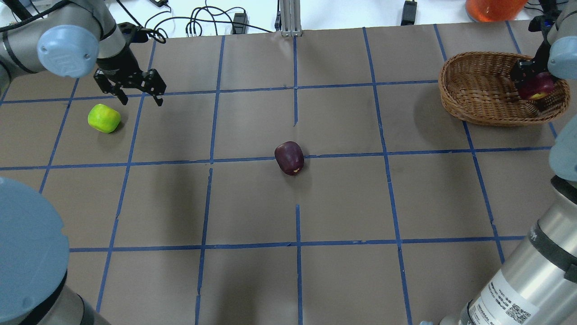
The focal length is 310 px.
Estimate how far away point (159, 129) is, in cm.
94.7
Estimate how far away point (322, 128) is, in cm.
91.5
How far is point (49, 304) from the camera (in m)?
0.28
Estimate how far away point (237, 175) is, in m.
0.87
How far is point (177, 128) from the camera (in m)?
0.95
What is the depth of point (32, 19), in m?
0.48
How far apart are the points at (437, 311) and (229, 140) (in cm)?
68.0
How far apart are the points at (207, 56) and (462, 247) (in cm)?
93.9
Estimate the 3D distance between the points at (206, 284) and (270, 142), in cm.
40.8
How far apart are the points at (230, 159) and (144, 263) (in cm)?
34.3
